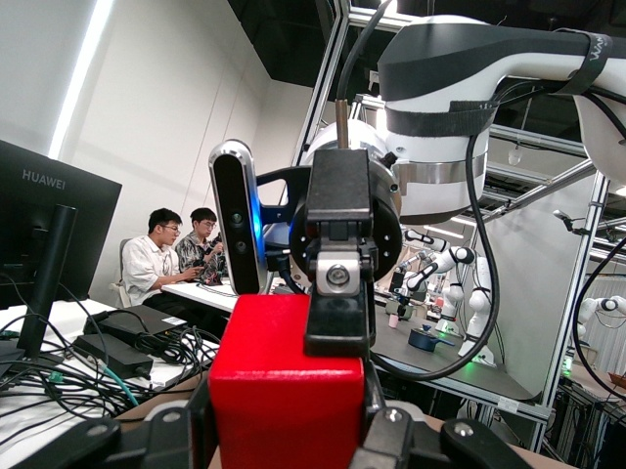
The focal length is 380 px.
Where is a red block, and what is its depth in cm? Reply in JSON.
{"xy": [288, 405], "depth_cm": 12.8}
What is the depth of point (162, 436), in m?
0.105
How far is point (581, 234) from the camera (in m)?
1.971
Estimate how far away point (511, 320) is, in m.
2.530
